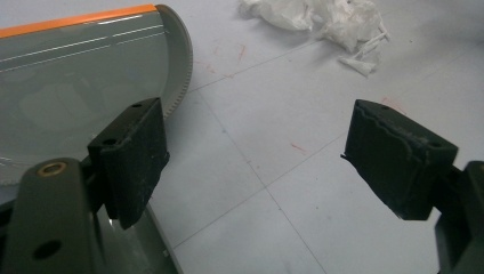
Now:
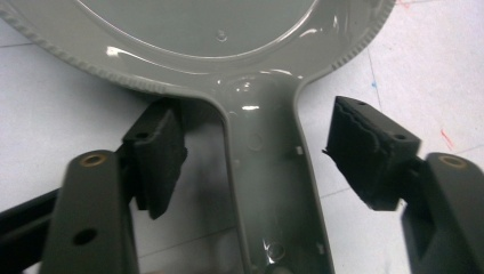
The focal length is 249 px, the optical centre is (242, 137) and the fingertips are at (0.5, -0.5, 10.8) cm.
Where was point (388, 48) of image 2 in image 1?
[227, 105]
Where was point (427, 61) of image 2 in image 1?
[260, 103]
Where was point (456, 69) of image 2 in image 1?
[284, 101]
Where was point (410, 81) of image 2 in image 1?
[252, 120]
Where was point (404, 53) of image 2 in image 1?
[241, 104]
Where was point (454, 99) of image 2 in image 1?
[292, 120]
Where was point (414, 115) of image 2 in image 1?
[265, 141]
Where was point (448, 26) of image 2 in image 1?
[266, 79]
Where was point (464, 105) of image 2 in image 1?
[301, 122]
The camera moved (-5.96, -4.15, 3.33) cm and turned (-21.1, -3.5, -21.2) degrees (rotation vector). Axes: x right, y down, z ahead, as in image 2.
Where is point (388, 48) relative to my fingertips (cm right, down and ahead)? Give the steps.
In image 1: (227, 105)
Lens distortion: small
With the camera's turn undone = (227, 105) rotated by (21.1, 3.5, 21.2) degrees = (274, 4)
Parallax in x = 274 - 388 = -114 px
Pixels from centre = 274 - 242 = 32 px
Depth = (focal length × move right - pixels from centre × move ahead) / parallax = (249 × (-5.96) - 32 × 3.33) / (-114) = (-1484.04 - 106.56) / (-114) = -1590.6 / (-114) = 14.0 cm
Right of the camera ≈ 8.4 cm
Down from the camera ≈ -5.0 cm
Offset = (right, down, depth) - fingertips = (8.4, -5.0, 14.0) - (0.5, -0.5, 10.8) = (7.9, -4.5, 3.2) cm
Between the fingers? no
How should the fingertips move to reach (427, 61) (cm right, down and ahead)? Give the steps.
In image 1: (260, 103)
Lens distortion: small
With the camera's turn undone = (260, 103) rotated by (21.1, 3.5, 21.2) degrees = (309, 15)
Parallax in x = 309 - 427 = -118 px
Pixels from centre = 309 - 242 = 67 px
Depth = (focal length × move right - pixels from centre × move ahead) / parallax = (249 × (-5.96) - 67 × 3.33) / (-118) = (-1484.04 - 223.11) / (-118) = -1707.15 / (-118) = 14.5 cm
Right of the camera ≈ 11.0 cm
Down from the camera ≈ -4.5 cm
Offset = (right, down, depth) - fingertips = (11.0, -4.5, 14.5) - (0.5, -0.5, 10.8) = (10.5, -4.0, 3.7) cm
Between the fingers? no
